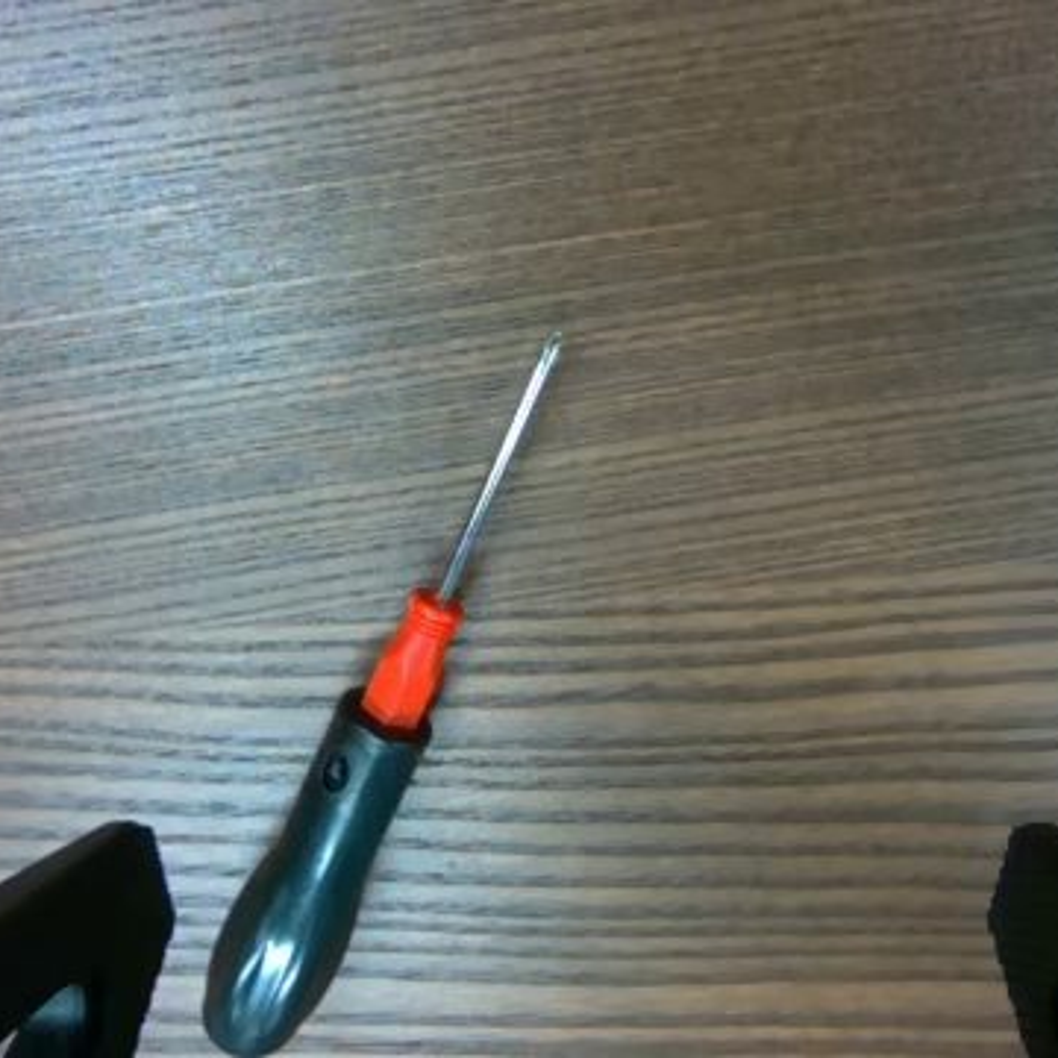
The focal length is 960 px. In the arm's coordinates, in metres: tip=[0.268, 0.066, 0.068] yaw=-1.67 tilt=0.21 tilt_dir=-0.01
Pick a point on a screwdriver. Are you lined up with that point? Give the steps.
Screwdriver: pixel (286, 927)
Going straight down, the gripper lands at: (589, 603)
Error right in the image ≈ -0.054 m
Error up in the image ≈ -0.056 m
Image right, in the arm's axes = (cos(yaw), sin(yaw)) = (cos(-1.67), sin(-1.67)) = (-0.099, -0.995)
Image up, in the arm's axes = (-sin(yaw), cos(yaw)) = (0.995, -0.099)
Move = error right × image right + error up × image up = -0.054 × (-0.099, -0.995) + (-0.056) × (0.995, -0.099) = (-0.050, 0.059) m
Goal = tip + move = (0.268, 0.066) + (-0.050, 0.059) = (0.218, 0.125) m
Distance to move = √((-0.050)² + 0.059²) = 0.077 m
Lined up (within 0.02 m)? 0.077 ≥ 0.02, so no
